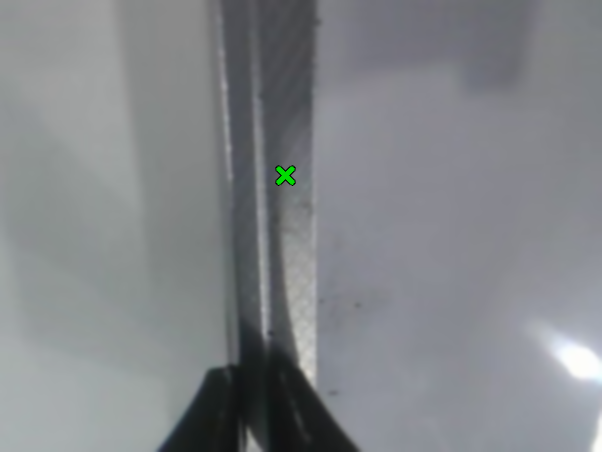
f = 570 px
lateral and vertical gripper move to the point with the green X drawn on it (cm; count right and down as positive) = (1, -5)
